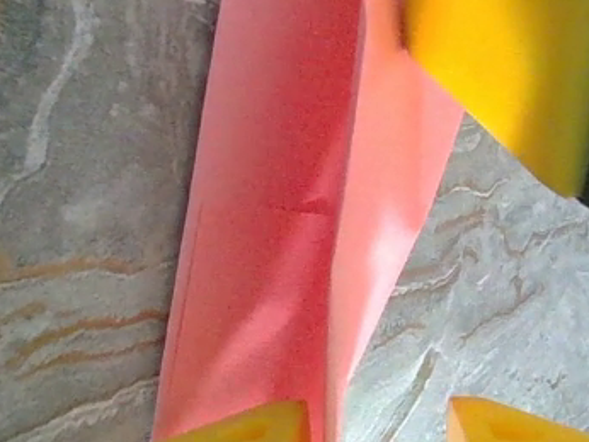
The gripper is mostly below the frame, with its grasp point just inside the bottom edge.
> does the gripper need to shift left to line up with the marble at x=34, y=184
Yes.
